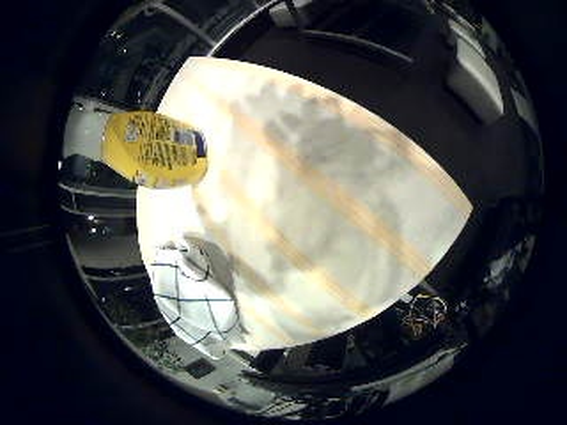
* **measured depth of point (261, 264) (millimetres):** 120
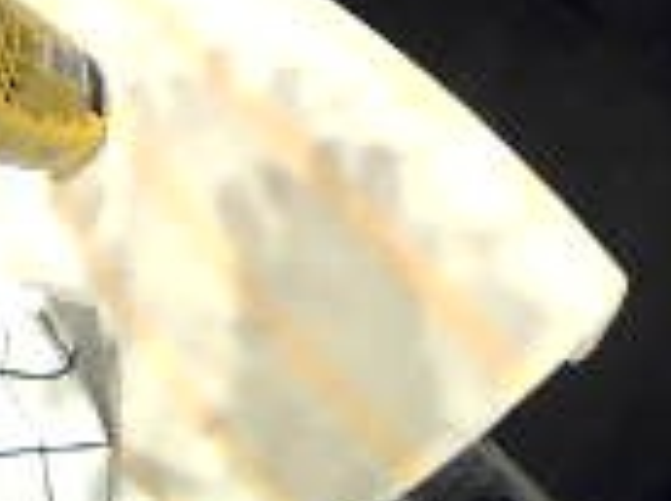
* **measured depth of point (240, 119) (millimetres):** 189
